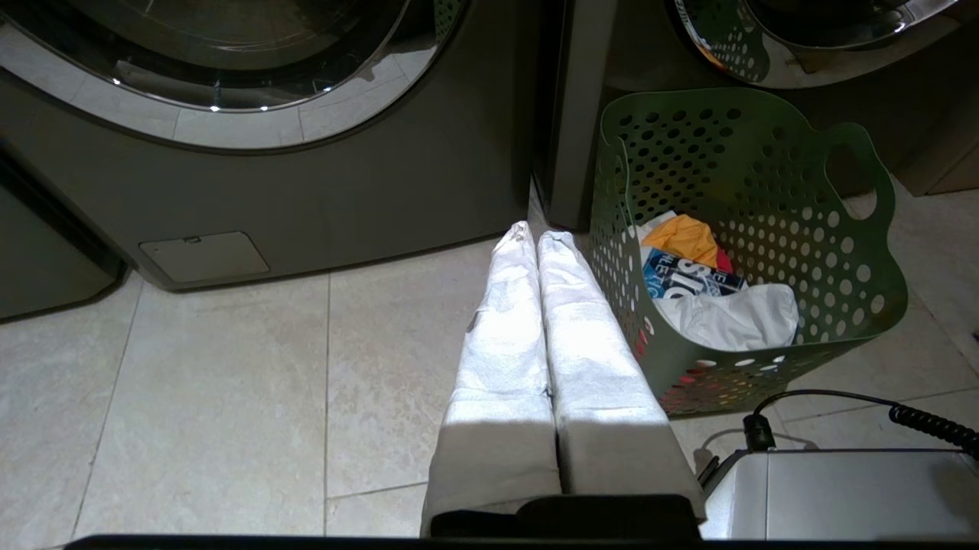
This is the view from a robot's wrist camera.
Input: Which side of the frame should the arm head for if it wants to avoid the yellow-orange garment near (681,237): left or right?
Output: left
Input: Sliding the camera sideways to centre the yellow-orange garment near (681,237), which way should it move, left or right?
Output: right
Input: Dragging the laundry basket near (712,153) to the left in the image: away from the centre or toward the centre?
Output: toward the centre
